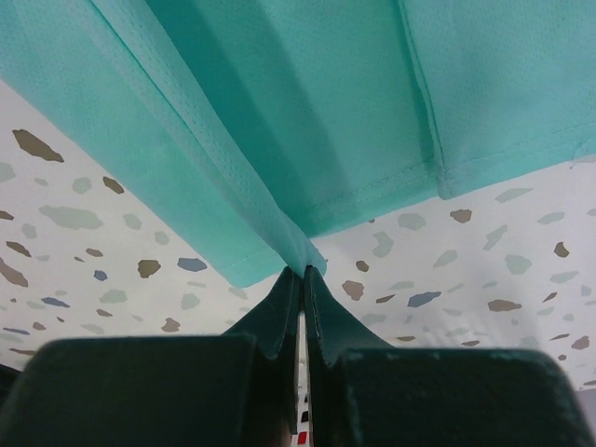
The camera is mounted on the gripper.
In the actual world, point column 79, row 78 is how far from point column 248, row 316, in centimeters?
10.4 centimeters
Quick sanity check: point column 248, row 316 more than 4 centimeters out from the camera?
yes
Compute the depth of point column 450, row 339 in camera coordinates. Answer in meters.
0.260 meters
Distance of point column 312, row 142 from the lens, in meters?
0.146 meters
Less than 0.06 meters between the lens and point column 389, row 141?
no
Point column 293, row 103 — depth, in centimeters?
13.5 centimeters
